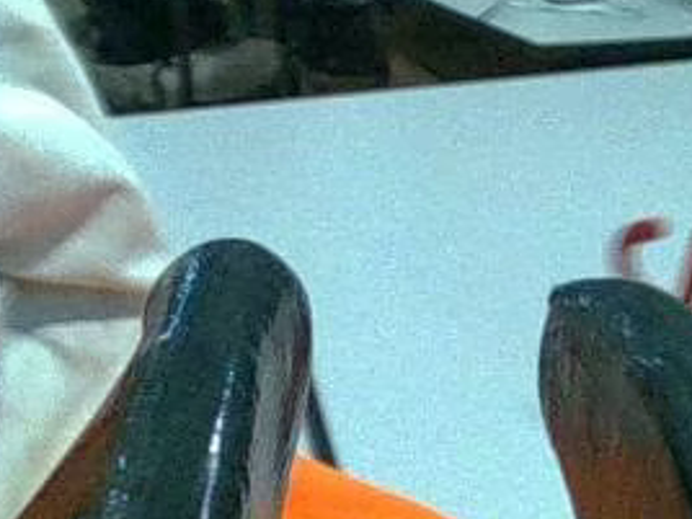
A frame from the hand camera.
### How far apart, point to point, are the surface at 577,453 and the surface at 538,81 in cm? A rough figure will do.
74 cm

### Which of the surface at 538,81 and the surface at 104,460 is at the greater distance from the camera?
the surface at 538,81

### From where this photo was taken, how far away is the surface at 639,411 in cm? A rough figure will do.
8 cm

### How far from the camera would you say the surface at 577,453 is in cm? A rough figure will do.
10 cm

